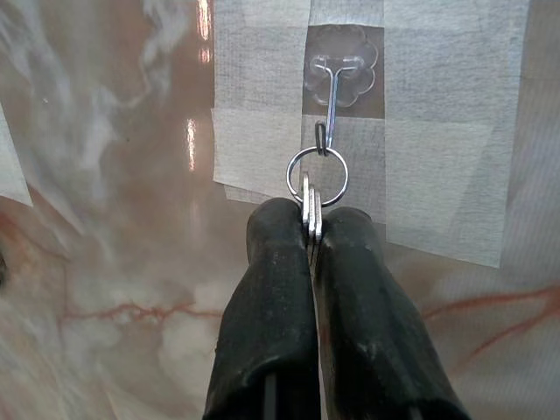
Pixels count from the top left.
How far does the camera sit from pixel (x=344, y=135)? Report lengths in millimeters.
116 mm

Does the camera see pixel (x=22, y=107) at a greater distance than pixel (x=100, y=293)? Yes or no?
No

depth from camera for pixel (x=497, y=80)
Report lengths in millimeters.
96 mm

Need the closer of pixel (x=463, y=24) and pixel (x=31, y=31) to the camera.
Pixel (x=463, y=24)

